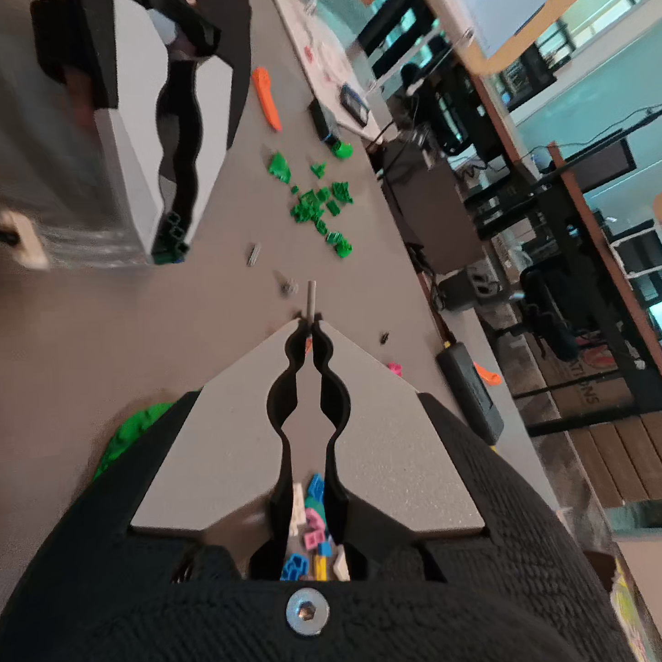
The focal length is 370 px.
Range to point (451,381) in inches?
Answer:
18.3 inches.
What is the distance between the camera and point (148,515) in inches?
Answer:
2.5 inches.
Tell me the distance between the camera and point (122,20). (in inches)
Answer:
6.0 inches.
Assess if point (257,48) is at a larger distance from the camera than point (2,352). Reply YES or NO.
Answer:
YES.
Depth reading at point (537,173) in inches?
Answer:
77.5 inches.
Tell me the distance from the viewpoint to point (83,183). (in inches)
Answer:
8.5 inches.
